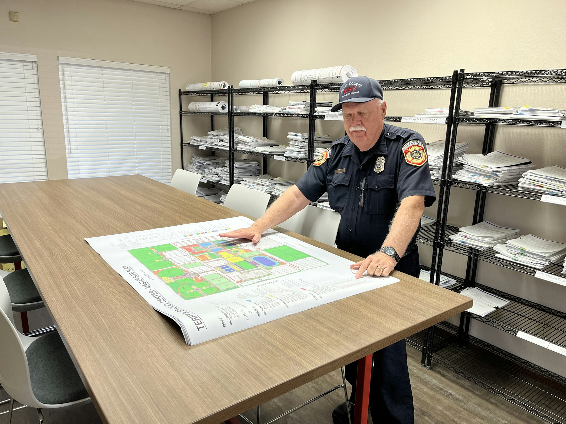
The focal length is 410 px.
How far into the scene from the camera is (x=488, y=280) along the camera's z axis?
2664 millimetres

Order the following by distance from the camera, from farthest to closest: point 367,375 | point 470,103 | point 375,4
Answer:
point 375,4 → point 470,103 → point 367,375

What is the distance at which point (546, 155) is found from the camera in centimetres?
228

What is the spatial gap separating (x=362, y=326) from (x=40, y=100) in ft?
14.3

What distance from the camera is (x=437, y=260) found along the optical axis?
8.79 ft

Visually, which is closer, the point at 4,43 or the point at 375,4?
the point at 375,4

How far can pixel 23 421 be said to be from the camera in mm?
1942

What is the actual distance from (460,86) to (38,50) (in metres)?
3.96

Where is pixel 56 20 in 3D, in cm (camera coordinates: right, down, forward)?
(-227, -192, 409)

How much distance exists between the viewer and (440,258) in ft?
7.99

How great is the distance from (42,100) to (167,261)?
12.1ft

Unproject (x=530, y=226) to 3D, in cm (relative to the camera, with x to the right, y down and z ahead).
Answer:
(146, 9, 241)

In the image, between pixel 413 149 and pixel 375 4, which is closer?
pixel 413 149

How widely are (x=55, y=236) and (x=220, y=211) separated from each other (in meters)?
0.80

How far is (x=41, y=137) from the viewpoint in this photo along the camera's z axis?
425 cm

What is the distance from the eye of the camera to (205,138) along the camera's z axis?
191 inches

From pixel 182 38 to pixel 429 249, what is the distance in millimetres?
3842

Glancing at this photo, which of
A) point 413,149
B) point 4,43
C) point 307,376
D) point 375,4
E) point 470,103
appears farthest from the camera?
point 4,43

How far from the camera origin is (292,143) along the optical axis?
11.7 ft

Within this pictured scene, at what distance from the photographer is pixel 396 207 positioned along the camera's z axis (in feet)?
5.82

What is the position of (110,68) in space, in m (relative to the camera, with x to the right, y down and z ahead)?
(-1.92, -1.60, 4.55)

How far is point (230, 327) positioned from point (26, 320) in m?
1.96
